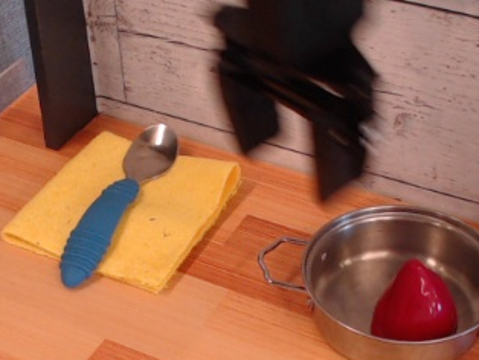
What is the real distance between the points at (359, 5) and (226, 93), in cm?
7.5
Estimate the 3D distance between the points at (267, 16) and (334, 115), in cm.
4.8
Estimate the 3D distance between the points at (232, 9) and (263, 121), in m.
0.055
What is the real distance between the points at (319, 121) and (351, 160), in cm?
3.7
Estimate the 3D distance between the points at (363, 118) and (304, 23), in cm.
4.5
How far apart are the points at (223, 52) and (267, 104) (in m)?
0.035
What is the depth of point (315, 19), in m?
0.378
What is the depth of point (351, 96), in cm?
37.9
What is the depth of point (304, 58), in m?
0.384
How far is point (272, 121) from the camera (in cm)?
45.2
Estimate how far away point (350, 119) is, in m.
0.380
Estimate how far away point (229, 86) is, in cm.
42.6
